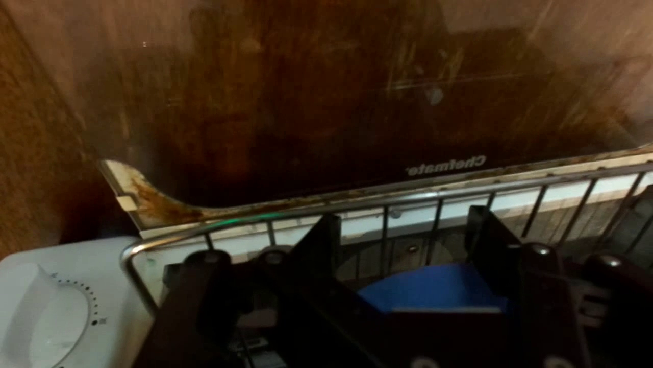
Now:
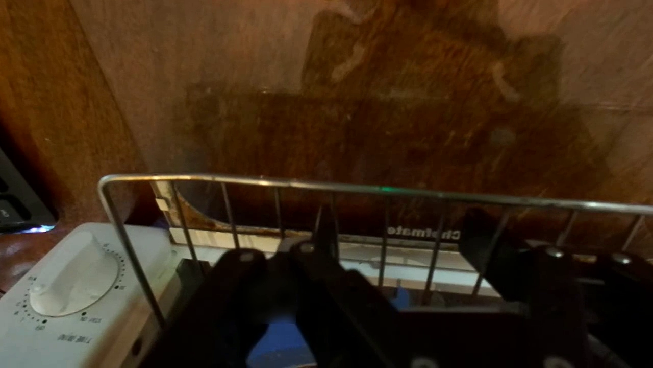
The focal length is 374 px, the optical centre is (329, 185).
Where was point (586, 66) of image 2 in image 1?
out of view
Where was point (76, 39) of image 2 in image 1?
out of view
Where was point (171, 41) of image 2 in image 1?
out of view
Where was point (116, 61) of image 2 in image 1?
out of view
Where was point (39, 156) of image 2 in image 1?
out of view
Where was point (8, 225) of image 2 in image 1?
out of view
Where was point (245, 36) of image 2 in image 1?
out of view
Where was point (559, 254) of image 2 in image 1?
on the gripper
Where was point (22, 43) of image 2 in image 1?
out of view
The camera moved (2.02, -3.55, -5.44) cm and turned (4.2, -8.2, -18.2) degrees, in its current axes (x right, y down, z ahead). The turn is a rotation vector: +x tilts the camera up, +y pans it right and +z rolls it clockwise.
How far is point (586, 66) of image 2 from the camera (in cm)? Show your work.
Match in image 1: out of view, so can't triangulate
Estimated depth ~ 15.6 cm
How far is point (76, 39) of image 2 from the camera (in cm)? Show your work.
Match in image 1: out of view, so can't triangulate
Estimated depth ~ 18.0 cm
